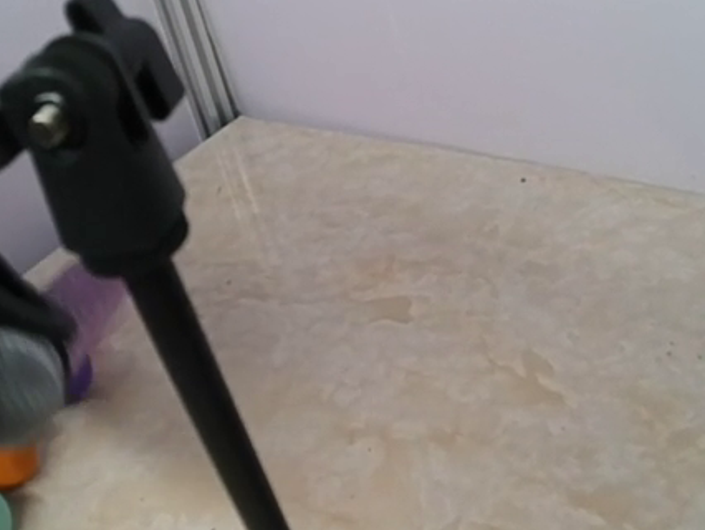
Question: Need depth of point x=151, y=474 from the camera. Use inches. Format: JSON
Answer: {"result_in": 18.9}

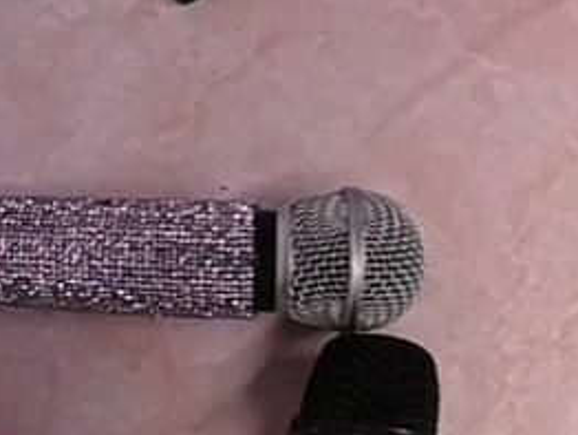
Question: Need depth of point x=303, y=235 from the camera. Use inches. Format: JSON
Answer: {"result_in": 9.9}

